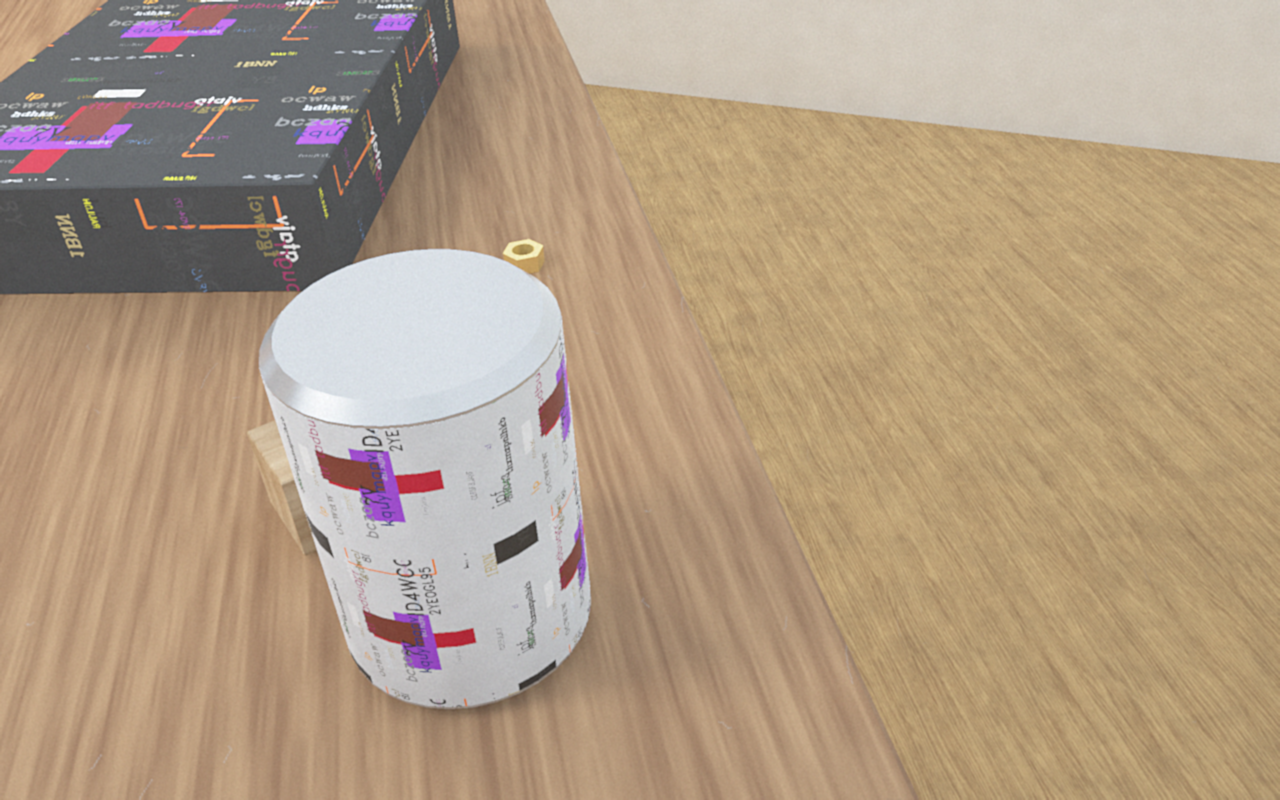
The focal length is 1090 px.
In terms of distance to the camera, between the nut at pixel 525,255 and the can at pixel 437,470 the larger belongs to the nut.
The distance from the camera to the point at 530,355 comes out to 0.256 metres.
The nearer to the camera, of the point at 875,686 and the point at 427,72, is the point at 427,72.
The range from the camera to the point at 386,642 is 0.291 metres.
